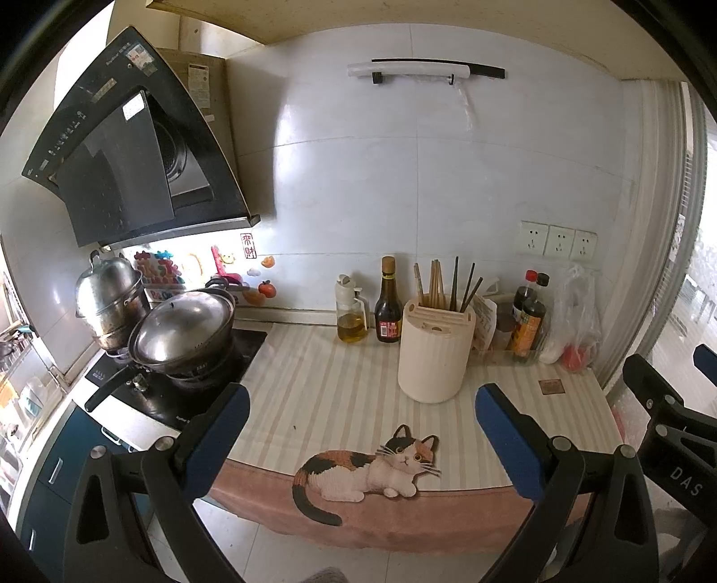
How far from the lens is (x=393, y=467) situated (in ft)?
1.508

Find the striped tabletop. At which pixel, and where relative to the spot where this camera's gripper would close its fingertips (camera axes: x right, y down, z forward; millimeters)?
[323,380], offset (-92, 154, 528)

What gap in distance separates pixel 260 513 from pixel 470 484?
1.351 ft

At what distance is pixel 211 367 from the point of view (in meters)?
0.635

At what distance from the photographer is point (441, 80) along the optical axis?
427 millimetres

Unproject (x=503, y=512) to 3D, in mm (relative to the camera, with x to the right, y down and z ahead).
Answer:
(262, 381, 344)

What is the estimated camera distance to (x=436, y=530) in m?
0.341

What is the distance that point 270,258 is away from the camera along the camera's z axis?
0.755 metres

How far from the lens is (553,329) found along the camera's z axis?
573 millimetres

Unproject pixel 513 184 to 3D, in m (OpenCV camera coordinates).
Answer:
(0.363, -0.284, 0.536)

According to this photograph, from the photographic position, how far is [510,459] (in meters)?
0.077

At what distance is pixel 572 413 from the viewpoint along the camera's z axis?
493mm

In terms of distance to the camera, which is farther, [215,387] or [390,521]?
[215,387]

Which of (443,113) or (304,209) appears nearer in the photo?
(443,113)

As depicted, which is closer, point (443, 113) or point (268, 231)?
point (443, 113)

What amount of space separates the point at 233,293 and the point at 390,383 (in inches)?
22.99

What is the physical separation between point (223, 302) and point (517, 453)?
774 millimetres

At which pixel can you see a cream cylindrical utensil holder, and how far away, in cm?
(434, 354), 50.0 cm

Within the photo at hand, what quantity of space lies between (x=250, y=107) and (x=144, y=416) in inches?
33.16
